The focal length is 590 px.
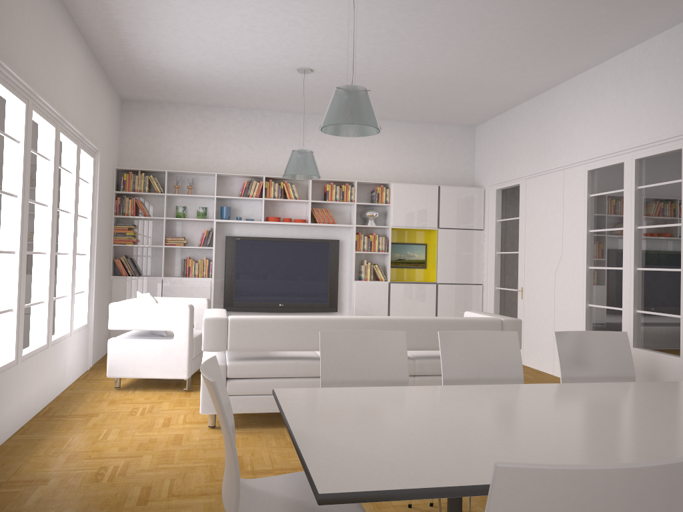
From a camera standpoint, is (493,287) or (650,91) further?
(493,287)

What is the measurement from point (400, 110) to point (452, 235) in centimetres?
202

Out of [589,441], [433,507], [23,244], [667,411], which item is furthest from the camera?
[23,244]

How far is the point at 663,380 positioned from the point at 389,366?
11.5 feet

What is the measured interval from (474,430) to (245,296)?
6.69 m

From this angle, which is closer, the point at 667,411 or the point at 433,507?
the point at 667,411

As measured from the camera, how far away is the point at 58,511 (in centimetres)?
298

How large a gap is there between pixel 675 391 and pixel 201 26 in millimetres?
4924

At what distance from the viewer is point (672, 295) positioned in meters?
5.32

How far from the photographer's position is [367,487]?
151 centimetres

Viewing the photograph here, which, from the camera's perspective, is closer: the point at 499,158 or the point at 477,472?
the point at 477,472

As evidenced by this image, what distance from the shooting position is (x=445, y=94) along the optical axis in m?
7.67

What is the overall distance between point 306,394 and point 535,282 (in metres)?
5.65

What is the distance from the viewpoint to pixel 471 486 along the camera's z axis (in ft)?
5.05

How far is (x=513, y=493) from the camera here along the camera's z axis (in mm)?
1120

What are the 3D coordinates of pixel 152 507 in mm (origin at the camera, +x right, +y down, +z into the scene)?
(-978, 1364, 3060)

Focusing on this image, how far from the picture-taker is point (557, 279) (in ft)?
23.1

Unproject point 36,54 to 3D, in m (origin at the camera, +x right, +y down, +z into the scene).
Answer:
(-2.31, -1.43, 4.47)

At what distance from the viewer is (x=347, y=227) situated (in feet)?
28.5

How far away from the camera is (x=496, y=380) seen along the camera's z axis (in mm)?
3242

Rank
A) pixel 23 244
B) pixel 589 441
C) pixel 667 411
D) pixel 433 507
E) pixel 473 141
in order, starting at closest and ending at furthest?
pixel 589 441 < pixel 667 411 < pixel 433 507 < pixel 23 244 < pixel 473 141

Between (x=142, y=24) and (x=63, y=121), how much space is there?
1226 millimetres

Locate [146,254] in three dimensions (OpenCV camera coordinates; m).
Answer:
(-2.73, 0.15, 8.29)
